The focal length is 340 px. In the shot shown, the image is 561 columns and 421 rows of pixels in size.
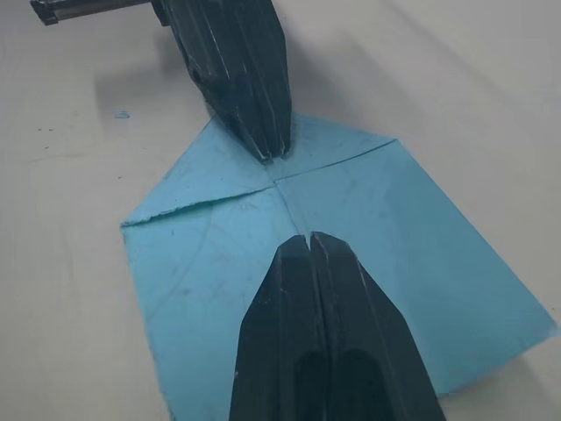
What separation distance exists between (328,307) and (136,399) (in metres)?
0.055

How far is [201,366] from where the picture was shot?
0.271 feet

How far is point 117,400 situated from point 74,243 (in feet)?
0.162

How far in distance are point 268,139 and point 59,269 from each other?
3.08 inches

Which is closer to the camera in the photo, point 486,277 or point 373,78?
point 486,277

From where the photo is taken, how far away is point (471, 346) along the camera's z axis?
3.26 inches

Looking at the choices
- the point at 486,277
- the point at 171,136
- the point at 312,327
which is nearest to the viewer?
the point at 312,327

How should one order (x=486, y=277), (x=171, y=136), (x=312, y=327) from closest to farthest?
(x=312, y=327) → (x=486, y=277) → (x=171, y=136)

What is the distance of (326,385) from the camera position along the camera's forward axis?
61 mm

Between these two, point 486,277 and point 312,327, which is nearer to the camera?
point 312,327

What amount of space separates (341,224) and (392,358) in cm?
5.3

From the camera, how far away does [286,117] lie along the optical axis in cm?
12.3

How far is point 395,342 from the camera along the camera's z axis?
61 millimetres

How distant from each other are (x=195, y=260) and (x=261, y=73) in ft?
0.215

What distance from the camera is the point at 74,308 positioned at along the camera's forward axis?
9.5 centimetres

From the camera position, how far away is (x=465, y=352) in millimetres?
82

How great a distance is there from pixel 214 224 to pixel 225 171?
2.2 centimetres

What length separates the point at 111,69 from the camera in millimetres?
156

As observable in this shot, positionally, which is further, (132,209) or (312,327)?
(132,209)

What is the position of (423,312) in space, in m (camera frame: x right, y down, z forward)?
(0.038, 0.027, 0.089)

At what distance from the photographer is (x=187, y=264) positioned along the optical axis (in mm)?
98

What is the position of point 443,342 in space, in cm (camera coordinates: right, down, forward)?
(4.0, 3.3, 8.4)

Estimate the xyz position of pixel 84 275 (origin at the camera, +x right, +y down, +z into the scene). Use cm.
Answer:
(-5.7, 2.0, 10.0)
